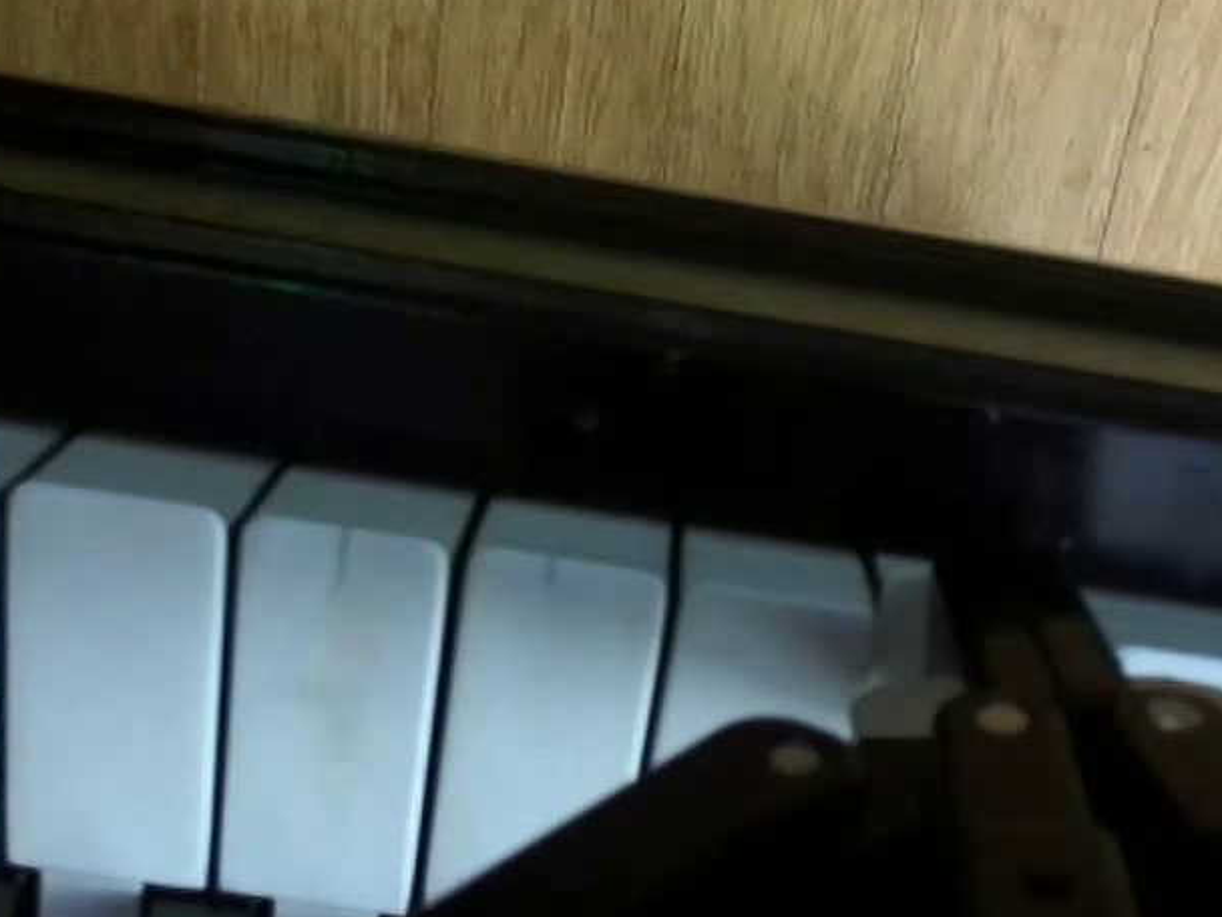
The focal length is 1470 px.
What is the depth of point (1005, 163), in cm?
93.2
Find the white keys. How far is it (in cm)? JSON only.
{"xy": [340, 692], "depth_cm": 16.3}
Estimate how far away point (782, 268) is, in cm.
20.4
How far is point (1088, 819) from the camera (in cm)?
10.6
